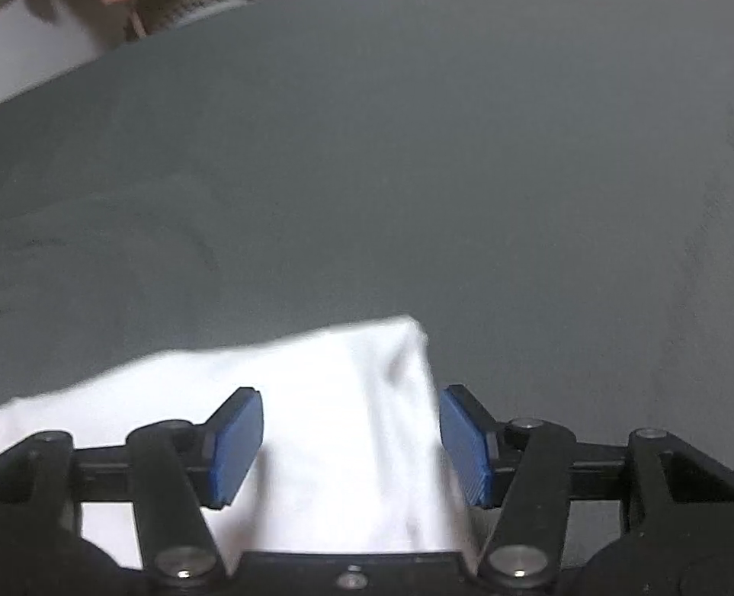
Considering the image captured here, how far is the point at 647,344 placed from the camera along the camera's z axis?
171 mm

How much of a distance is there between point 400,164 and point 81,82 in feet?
1.521

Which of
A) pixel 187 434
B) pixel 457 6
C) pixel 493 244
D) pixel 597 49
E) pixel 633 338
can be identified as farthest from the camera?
pixel 457 6

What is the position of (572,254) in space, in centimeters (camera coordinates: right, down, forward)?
(7.8, -1.6, 20.6)

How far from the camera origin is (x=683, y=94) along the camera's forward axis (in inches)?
10.19

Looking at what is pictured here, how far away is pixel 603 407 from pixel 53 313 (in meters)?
0.254

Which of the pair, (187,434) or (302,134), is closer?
(187,434)

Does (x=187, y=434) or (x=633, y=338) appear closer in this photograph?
(x=187, y=434)

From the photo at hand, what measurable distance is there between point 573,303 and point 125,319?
0.624 feet

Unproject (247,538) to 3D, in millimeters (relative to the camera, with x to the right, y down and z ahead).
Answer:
(-30, 62, 136)

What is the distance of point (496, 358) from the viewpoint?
184mm

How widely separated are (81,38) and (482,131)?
5.148ft

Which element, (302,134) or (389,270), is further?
(302,134)

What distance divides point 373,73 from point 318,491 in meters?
0.289

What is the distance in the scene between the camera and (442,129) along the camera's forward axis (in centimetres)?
28.5

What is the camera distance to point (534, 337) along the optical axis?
0.186 meters

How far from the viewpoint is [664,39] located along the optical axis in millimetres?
305

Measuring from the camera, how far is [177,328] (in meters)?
0.230

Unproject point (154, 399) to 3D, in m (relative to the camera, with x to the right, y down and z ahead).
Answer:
(-0.068, 0.033, 0.171)

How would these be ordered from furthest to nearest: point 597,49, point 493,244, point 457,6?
point 457,6 → point 597,49 → point 493,244

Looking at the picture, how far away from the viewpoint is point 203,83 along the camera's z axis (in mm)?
420

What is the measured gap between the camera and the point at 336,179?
27.6 centimetres

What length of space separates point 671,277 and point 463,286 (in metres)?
0.079
